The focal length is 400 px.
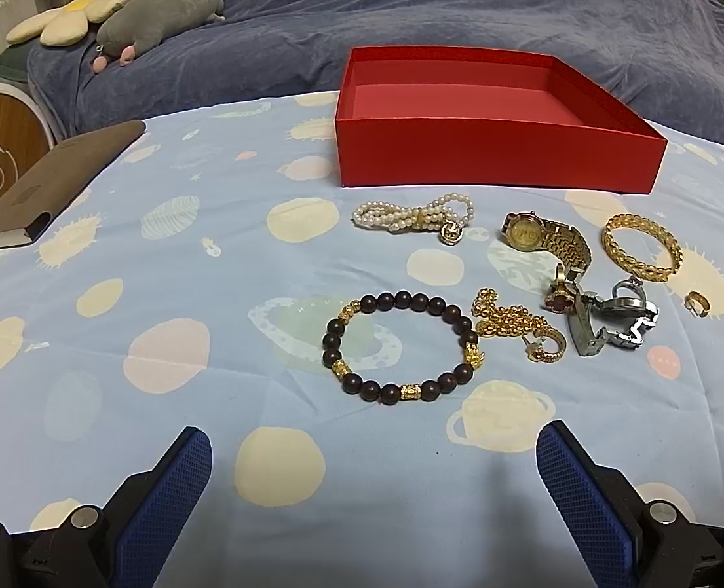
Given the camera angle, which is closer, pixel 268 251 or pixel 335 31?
pixel 268 251

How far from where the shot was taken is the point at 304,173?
287mm

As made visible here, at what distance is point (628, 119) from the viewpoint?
0.870ft

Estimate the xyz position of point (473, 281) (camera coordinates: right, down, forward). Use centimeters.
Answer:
(5.6, -0.7, 20.0)

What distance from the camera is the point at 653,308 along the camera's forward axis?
0.166m

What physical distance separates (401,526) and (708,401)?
15.6cm

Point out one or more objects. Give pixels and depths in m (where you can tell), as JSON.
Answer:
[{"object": "gold watch", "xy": [549, 238], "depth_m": 0.213}, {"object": "gold chain", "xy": [513, 323]}, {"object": "gold cuff bangle", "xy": [641, 248]}, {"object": "pearl bracelet", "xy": [415, 217]}, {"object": "empty red box", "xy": [500, 150], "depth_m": 0.243}, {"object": "dark bead bracelet", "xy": [401, 346]}]

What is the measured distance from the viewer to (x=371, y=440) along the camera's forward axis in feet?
0.478

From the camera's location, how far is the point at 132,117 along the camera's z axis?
84.2 centimetres

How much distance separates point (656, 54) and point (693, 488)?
1121mm

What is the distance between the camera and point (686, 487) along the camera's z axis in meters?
0.112

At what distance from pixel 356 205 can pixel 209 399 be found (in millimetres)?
148

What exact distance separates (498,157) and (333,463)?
0.212m

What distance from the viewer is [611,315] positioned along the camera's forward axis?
176 mm

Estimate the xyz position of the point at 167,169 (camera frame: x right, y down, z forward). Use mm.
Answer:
(-174, -113, 322)

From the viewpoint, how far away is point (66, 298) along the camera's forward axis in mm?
216

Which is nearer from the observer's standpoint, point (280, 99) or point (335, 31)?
point (280, 99)
